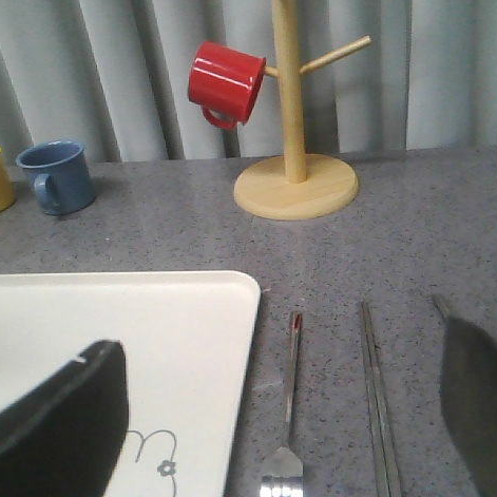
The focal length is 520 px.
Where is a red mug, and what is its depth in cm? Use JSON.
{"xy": [225, 75], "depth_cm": 52.6}
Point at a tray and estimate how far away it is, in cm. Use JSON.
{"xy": [183, 325], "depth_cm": 43.2}
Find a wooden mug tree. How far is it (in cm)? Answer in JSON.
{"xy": [298, 185], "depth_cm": 60.2}
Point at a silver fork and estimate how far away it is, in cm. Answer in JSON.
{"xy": [282, 467], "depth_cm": 32.1}
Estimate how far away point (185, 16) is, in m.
0.63
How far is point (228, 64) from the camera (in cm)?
52.6
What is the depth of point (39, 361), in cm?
40.7
